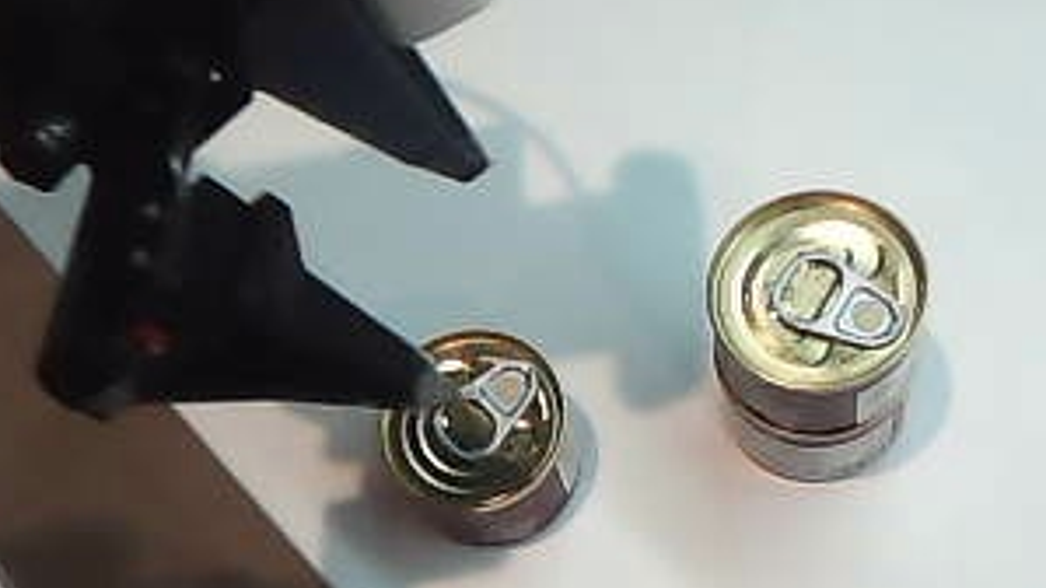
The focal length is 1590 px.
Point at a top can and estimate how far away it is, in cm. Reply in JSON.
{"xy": [816, 278], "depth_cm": 39.8}
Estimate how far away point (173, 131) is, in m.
0.330
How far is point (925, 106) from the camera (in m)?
0.486
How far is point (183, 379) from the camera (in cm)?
35.3
